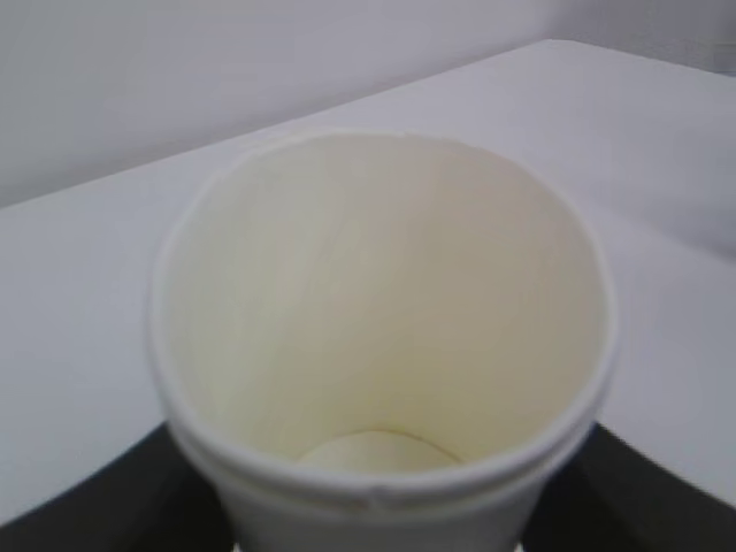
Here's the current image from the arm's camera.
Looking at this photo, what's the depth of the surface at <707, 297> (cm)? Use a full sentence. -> From the viewpoint of this photo, the surface at <707, 297> is 27 centimeters away.
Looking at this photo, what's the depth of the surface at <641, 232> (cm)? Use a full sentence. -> From the viewpoint of this photo, the surface at <641, 232> is 32 centimeters away.
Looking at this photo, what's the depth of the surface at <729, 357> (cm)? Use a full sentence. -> From the viewpoint of this photo, the surface at <729, 357> is 24 centimeters away.
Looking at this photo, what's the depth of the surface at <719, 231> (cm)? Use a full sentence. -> From the viewpoint of this photo, the surface at <719, 231> is 32 centimeters away.
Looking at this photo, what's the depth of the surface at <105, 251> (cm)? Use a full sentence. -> From the viewpoint of this photo, the surface at <105, 251> is 28 centimeters away.
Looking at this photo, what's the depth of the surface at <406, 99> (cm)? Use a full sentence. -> From the viewpoint of this photo, the surface at <406, 99> is 49 centimeters away.
